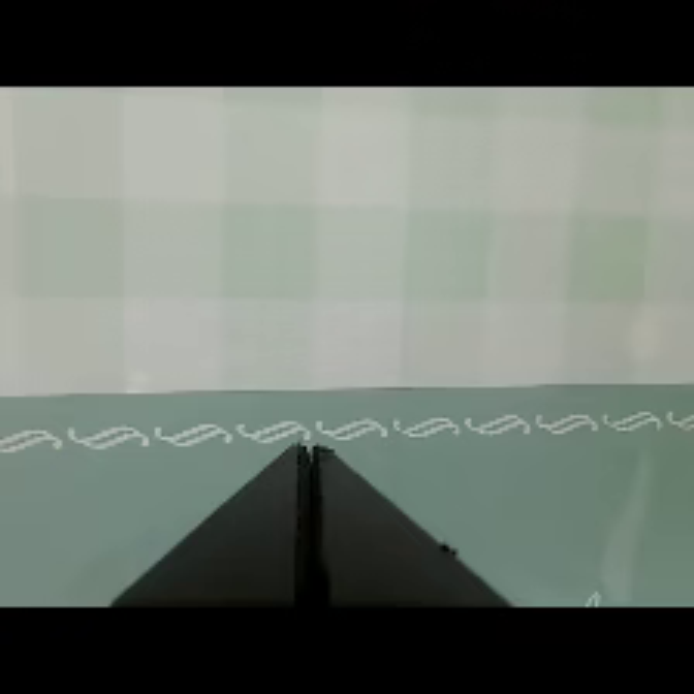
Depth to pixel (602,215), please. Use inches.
13.1

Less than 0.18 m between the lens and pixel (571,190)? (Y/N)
N

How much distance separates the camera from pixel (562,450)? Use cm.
35.2

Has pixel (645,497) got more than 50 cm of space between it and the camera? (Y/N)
N

